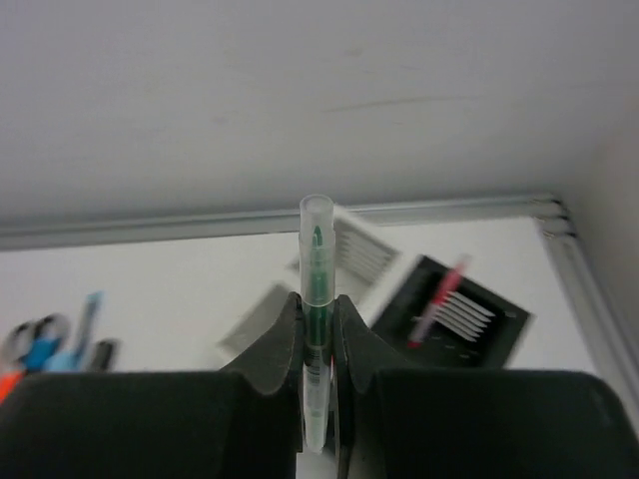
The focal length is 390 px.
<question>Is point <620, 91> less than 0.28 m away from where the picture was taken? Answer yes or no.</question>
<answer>no</answer>
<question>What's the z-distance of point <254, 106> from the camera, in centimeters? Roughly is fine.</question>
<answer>~46 cm</answer>
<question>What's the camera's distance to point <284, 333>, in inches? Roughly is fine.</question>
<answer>~4 in</answer>
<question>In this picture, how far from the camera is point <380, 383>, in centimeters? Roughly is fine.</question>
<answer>~3 cm</answer>
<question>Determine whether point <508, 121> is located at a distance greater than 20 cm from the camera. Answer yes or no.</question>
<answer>yes</answer>
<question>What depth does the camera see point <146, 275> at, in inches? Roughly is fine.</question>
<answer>~20 in</answer>
